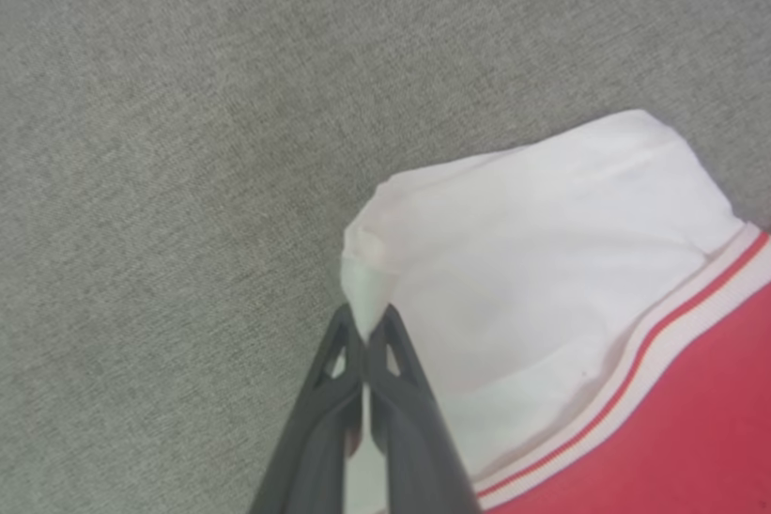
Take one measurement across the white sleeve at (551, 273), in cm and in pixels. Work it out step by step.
Real size ≈ 7.9 cm
Edges: (464, 159), (614, 355)
Size in the image = √((614 - 464)² + (355 - 159)²) = 247 px
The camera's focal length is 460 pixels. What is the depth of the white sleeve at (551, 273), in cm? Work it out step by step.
Depth = focal length · real size / size in the image = 460 · 7.9 / 247 = 14.7 cm
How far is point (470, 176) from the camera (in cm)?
14.2
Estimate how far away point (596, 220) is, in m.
0.144
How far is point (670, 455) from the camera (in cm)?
15.5
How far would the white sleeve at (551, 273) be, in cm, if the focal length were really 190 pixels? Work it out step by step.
Depth = focal length · real size / size in the image = 190 · 7.9 / 247 = 6.1 cm
